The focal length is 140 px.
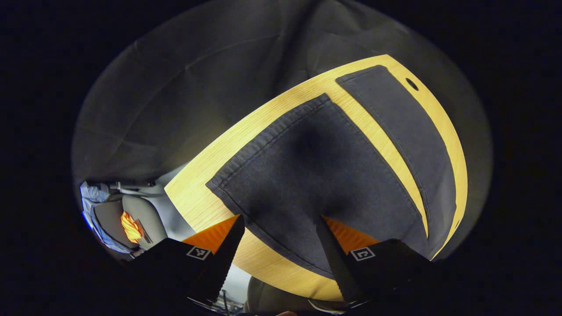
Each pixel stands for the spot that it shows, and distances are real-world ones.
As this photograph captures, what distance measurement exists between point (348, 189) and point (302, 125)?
109 mm

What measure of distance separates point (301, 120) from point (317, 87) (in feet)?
0.261

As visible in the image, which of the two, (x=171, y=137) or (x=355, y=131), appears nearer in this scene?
(x=355, y=131)

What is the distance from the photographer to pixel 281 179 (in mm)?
161

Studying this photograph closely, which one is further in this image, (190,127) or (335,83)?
(190,127)

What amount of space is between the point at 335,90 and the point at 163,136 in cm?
71.6

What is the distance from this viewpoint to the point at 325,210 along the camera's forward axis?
15.4 cm

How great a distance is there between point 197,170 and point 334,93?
23.7 centimetres

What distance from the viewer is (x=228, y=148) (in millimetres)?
169

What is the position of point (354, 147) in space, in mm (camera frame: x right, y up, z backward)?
(99, 20, -167)

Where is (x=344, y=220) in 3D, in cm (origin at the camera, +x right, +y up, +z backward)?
(8.3, -8.8, -15.2)

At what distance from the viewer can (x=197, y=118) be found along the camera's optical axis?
0.553 metres

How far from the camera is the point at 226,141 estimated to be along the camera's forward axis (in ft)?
0.557

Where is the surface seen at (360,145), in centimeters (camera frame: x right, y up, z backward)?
(10.8, 2.3, -16.8)

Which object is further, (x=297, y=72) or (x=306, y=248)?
(x=297, y=72)

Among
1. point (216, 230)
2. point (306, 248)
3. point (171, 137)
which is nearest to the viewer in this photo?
point (216, 230)

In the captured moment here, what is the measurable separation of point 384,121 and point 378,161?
3.18 inches

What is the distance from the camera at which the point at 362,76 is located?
190mm

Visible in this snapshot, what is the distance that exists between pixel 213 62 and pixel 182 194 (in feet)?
1.540

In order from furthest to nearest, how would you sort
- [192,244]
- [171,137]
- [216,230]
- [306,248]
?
[171,137] > [306,248] > [216,230] > [192,244]

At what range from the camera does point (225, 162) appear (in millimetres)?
166

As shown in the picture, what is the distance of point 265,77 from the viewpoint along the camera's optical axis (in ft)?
1.823

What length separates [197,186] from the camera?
0.162 m
